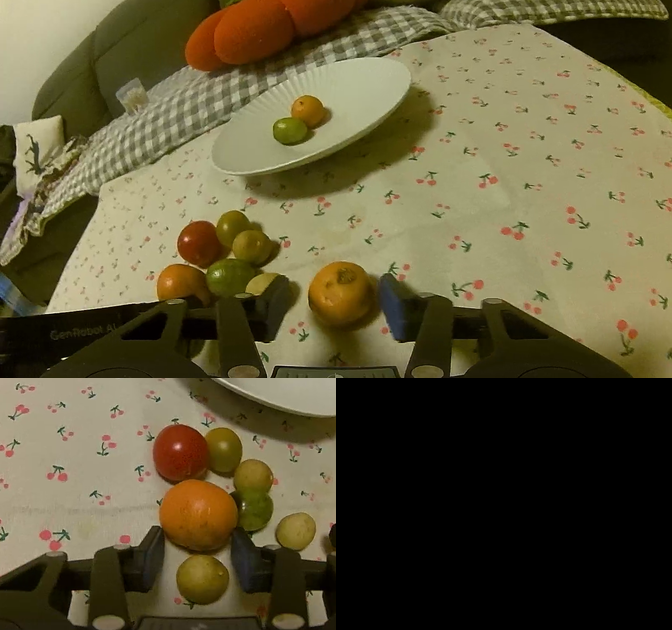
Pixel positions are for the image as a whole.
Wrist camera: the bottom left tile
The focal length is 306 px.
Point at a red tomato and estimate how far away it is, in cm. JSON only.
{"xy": [179, 453], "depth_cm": 18.4}
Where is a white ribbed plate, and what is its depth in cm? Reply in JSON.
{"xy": [305, 383], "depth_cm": 31.5}
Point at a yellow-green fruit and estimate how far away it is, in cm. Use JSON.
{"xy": [202, 578], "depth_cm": 14.2}
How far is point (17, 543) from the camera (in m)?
0.144
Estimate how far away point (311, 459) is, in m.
0.253
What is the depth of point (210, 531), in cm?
14.6
